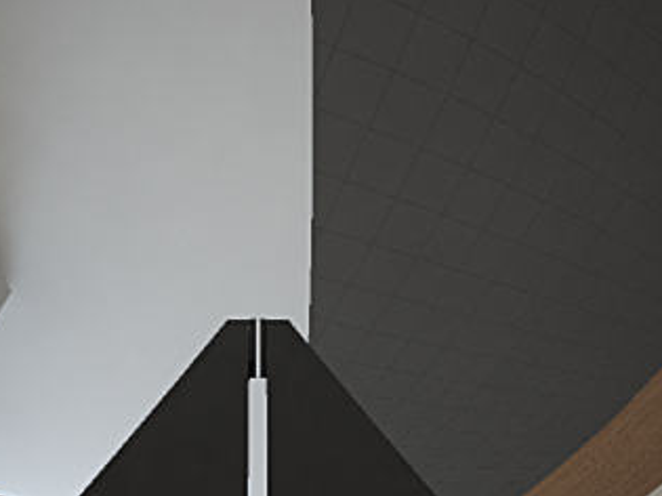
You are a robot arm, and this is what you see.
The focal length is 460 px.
Is the point at (578, 175) nearer to the camera than the point at (213, 104), or the other way round?
point at (213, 104)
Distance of the point at (173, 154) from the lens, in centimeters? Leave out the unit.
17.6
Give me the depth of the point at (68, 272). I need it in centimeters. Leave out the unit.
20.1
